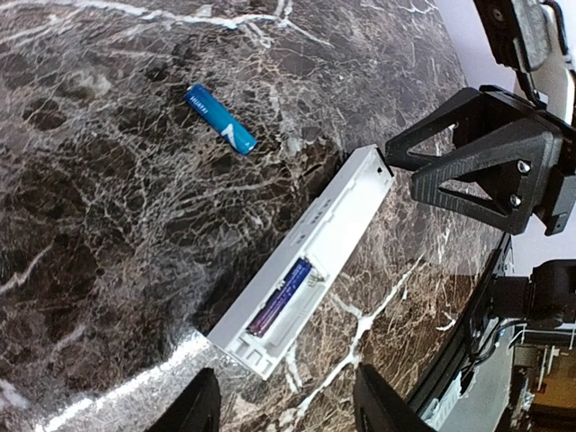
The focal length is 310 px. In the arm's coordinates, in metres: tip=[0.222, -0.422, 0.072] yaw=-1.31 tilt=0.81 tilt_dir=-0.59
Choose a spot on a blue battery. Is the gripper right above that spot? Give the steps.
Blue battery: pixel (199, 96)
Where the gripper would land: (230, 350)
Offset right in the picture ≈ -0.011 m
Offset up in the picture ≈ 0.113 m
Picture right, in the arm's axes = (cos(yaw), sin(yaw)) = (cos(-1.31), sin(-1.31)) = (0.258, -0.966)
Picture up, in the arm's axes = (-sin(yaw), cos(yaw)) = (0.966, 0.258)
Move = offset right × picture right + offset up × picture up = -0.011 × (0.258, -0.966) + 0.113 × (0.966, 0.258) = (0.106, 0.040) m
New position = tip + move = (0.222, -0.422) + (0.106, 0.040) = (0.328, -0.382) m
Length of the move = √(0.106² + 0.040²) = 0.113 m
Lined up (within 0.02 m)? 0.113 ≥ 0.02, so no
